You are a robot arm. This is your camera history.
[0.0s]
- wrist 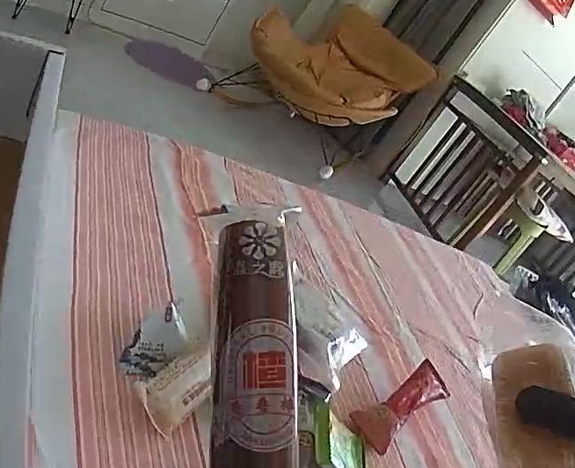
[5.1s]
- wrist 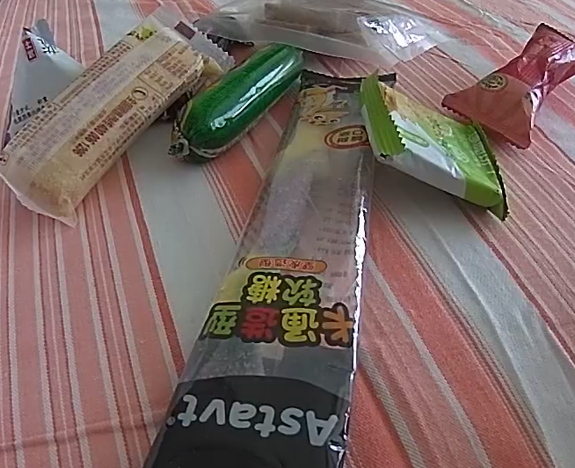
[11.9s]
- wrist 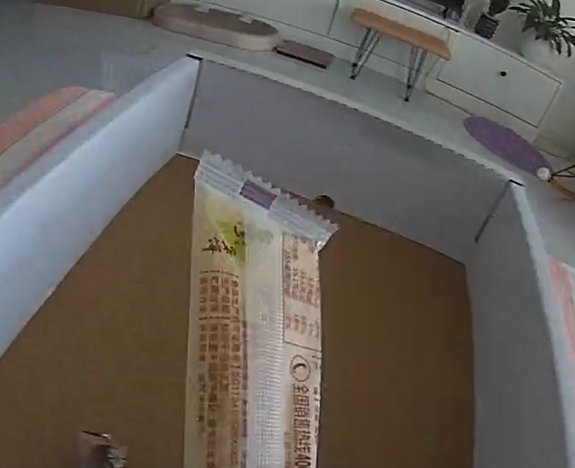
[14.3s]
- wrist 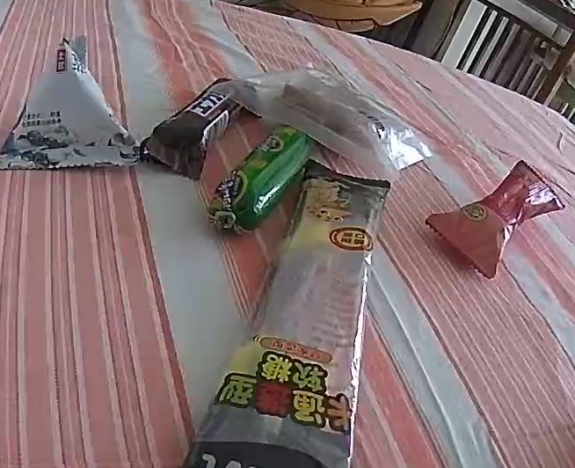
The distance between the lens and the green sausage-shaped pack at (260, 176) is 21 centimetres.
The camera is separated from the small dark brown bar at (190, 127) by 23 centimetres.
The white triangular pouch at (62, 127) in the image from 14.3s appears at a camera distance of 21 centimetres.
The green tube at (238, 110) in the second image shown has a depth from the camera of 20 centimetres.
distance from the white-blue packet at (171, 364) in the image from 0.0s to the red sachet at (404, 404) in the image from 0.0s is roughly 21 centimetres
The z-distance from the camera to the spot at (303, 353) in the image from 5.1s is 12 centimetres.
